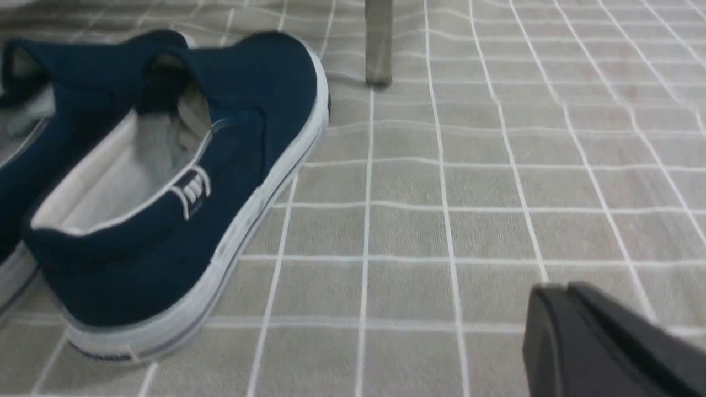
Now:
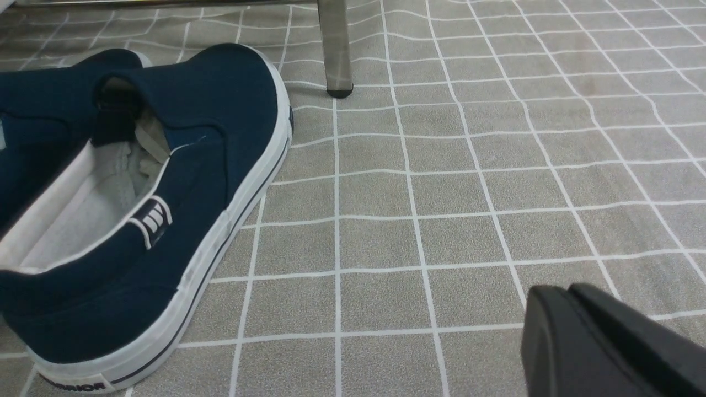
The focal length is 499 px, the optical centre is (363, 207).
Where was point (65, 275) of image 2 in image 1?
[107, 236]
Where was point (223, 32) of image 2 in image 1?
[266, 20]
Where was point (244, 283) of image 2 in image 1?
[273, 262]
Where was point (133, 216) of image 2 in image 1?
[174, 185]
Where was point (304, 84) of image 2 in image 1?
[343, 75]
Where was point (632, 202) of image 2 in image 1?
[668, 209]
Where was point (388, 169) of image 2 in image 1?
[421, 158]
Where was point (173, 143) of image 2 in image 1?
[215, 120]
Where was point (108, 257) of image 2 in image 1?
[148, 223]
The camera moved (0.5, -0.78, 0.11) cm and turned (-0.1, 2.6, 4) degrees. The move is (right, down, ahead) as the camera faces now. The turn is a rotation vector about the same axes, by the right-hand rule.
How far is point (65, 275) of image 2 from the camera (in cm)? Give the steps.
Match in image 1: (107, 236)
Lens distortion: small
Without the rotation = (107, 236) rotated by (0.1, -2.6, -4) degrees = (80, 255)
Shift in y = 255 - 275 = -20 px
Pixels from centre = 255 - 207 = 48 px
Depth = (focal length * move down - pixels from centre * move ahead) / shift = (499 * (-0.78) - 48 * 0.11) / (-20) = (-389.22 - 5.28) / (-20) = -394.5 / (-20) = 19.7 cm
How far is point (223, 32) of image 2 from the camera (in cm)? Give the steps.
Match in image 1: (266, 20)
Lens distortion: small
Without the rotation = (266, 20) rotated by (0.1, -2.6, -4) degrees = (229, 25)
Shift in y = 25 - 32 = -7 px, too small to triangulate
Depth: about 49.8 cm
